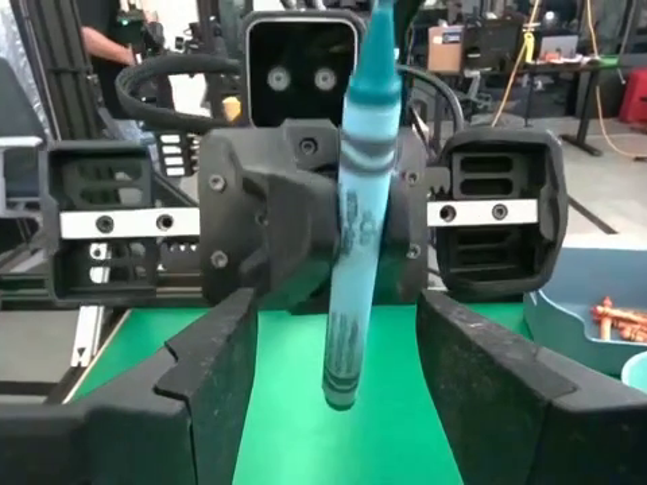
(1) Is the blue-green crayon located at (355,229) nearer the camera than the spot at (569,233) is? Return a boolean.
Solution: true
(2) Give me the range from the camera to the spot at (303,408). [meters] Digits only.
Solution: 0.416
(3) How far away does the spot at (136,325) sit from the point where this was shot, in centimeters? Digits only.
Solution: 54.7
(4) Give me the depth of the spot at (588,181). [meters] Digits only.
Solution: 3.257
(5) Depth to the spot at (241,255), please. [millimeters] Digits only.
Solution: 140
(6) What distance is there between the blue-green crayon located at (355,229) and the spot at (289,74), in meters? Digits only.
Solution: 0.111
